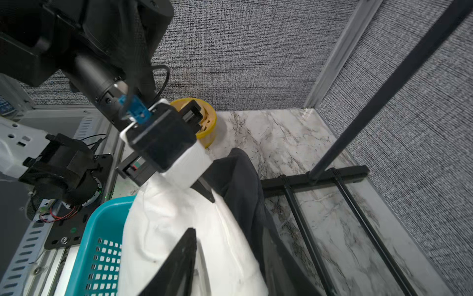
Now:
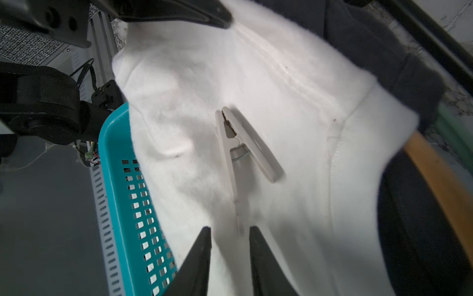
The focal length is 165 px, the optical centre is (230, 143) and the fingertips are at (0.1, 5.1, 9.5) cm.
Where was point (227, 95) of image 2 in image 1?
[201, 231]
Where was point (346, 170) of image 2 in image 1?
out of view
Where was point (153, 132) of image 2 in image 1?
[147, 236]
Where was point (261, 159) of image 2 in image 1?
[202, 281]
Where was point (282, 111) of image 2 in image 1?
[220, 259]
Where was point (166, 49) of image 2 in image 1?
[176, 189]
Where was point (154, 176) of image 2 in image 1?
[132, 269]
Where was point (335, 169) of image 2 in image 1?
out of view
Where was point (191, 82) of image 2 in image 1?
[182, 216]
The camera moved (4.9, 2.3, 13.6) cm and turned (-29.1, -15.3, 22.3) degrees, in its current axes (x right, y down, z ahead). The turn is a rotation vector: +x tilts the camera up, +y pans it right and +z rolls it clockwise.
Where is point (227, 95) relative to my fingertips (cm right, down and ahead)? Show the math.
Match in image 1: (201, 231)
Lens distortion: small, but non-square pixels can throw off triangulation
Estimated depth ≈ 13.0 cm
Right of the camera ≈ -0.2 cm
Down from the camera ≈ -3.6 cm
From the fingertips = (right, down, depth) − fingertips = (-0.2, -3.6, 13.0) − (0.1, 5.1, 9.5) = (-0.3, -8.7, 3.5) cm
If I closed now, would that point be between the fingertips? no
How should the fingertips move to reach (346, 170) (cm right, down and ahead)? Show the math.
Match in image 1: out of view, so can't triangulate
Estimated depth ≈ 8.4 cm
Right of the camera = (x − centre x) × depth ÷ focal length = (346 − 230) × 8.4 ÷ 165 = 5.9 cm
Down from the camera = (y − centre y) × depth ÷ focal length = (170 − 143) × 8.4 ÷ 165 = 1.4 cm
From the fingertips = (right, down, depth) − fingertips = (5.9, 1.4, 8.4) − (0.1, 5.1, 9.5) = (5.8, -3.7, -1.1) cm
If I closed now, would that point be between the fingertips? no
